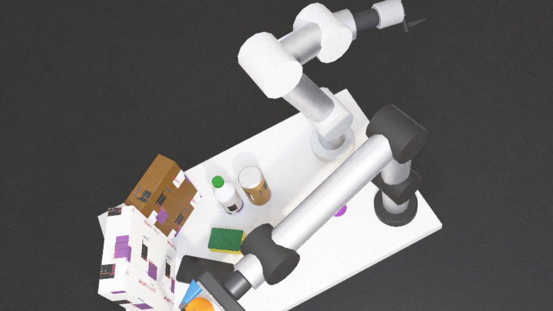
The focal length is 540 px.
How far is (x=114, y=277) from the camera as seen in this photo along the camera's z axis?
1.159m

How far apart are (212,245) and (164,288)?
164 mm

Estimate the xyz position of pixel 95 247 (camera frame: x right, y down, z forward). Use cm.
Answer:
(-78.5, 40.0, 232.3)

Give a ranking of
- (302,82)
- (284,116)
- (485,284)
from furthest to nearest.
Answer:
(284,116) > (485,284) > (302,82)

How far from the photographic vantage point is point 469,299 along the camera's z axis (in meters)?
1.915

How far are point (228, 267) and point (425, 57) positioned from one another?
1.515 metres

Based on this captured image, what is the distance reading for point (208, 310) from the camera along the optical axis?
4.324 ft

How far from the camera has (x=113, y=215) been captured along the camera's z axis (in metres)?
1.235

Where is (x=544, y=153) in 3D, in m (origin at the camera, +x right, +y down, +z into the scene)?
(1.058, -0.009, 2.121)

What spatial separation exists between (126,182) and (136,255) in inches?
50.81

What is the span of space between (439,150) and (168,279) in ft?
4.279

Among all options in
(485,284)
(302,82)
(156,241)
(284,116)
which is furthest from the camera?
(284,116)

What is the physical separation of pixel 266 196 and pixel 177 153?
1106 millimetres

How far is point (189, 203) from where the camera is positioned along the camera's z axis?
149.5 centimetres

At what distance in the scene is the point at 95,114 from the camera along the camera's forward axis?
2689mm

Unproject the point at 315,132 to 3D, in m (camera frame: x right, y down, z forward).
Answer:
(0.110, -0.066, 1.527)

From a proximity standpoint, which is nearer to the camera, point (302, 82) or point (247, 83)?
point (302, 82)

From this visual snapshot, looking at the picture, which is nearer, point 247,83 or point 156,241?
point 156,241

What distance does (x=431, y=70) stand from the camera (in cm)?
241.3

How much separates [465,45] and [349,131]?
121.8 cm

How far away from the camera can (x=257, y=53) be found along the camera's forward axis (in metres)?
1.094

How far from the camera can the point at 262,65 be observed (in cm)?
108.1
